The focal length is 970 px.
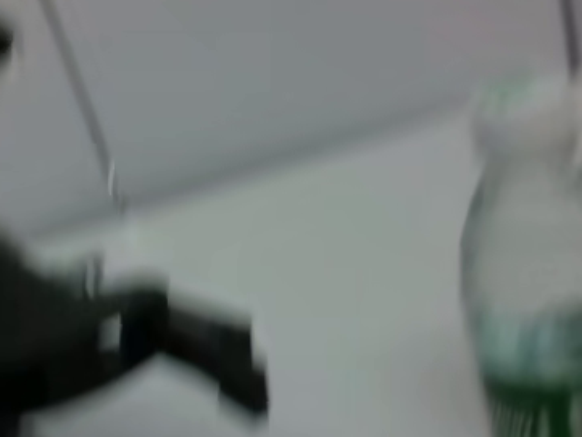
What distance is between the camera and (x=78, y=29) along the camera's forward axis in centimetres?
74.7

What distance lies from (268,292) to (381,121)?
263 mm

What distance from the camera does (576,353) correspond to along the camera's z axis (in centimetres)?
32.1

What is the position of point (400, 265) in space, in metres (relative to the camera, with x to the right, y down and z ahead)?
(0.069, 0.030, 0.618)

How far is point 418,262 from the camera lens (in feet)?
2.018

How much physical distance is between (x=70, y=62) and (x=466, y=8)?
0.321m

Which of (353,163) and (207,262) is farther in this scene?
(353,163)

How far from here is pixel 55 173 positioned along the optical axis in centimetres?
78.2

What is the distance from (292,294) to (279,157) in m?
0.234

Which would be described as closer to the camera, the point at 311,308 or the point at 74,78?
the point at 311,308

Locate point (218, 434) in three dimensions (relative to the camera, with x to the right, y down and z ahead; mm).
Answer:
(-36, 109, 485)

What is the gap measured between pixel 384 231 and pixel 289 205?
108 mm

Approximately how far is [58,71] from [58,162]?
0.073m

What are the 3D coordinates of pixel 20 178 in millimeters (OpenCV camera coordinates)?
(-217, -33, 776)

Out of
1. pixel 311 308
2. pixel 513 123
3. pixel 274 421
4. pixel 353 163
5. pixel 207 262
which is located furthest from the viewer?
pixel 353 163

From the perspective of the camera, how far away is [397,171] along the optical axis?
76.8cm

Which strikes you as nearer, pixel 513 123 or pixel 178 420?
pixel 513 123

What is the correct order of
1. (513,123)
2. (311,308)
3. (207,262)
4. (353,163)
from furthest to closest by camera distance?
1. (353,163)
2. (207,262)
3. (311,308)
4. (513,123)

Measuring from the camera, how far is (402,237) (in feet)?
2.145

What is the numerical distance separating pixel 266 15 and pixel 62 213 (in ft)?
0.754

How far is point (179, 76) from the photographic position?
30.67 inches

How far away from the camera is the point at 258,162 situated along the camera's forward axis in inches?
32.37

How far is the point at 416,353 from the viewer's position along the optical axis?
51.5cm
